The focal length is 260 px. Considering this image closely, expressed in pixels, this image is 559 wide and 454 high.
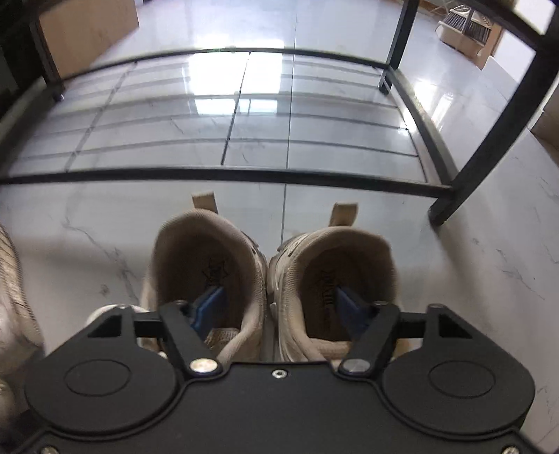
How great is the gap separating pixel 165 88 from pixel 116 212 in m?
0.272

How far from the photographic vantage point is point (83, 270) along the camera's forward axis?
0.232 m

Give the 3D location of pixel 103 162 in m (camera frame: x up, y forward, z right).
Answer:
(0.095, 0.309, -0.250)

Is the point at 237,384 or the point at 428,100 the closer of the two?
the point at 237,384

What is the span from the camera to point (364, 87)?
0.429 meters

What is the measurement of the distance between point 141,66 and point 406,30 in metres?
0.549

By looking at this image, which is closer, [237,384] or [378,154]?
[237,384]

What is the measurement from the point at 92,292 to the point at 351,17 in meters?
1.149

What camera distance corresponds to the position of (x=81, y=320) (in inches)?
8.09

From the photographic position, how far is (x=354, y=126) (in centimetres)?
36.3

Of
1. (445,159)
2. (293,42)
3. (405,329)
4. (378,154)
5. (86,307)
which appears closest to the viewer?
(405,329)

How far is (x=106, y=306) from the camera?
217mm

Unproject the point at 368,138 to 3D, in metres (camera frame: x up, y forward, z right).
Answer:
(0.133, 0.353, 0.133)

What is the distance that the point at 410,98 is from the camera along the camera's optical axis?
320 millimetres

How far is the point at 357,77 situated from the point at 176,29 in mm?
602

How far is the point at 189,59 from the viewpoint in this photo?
0.458 meters

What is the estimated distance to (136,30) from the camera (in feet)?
2.100

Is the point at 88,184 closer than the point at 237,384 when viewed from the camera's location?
No

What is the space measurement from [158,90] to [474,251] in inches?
22.30

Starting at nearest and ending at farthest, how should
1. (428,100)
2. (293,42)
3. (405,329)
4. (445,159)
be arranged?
(405,329), (445,159), (428,100), (293,42)

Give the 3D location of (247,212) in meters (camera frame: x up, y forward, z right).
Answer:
(0.017, 0.278, -0.032)

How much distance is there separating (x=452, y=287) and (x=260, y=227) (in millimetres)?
229

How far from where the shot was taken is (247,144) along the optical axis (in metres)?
0.329
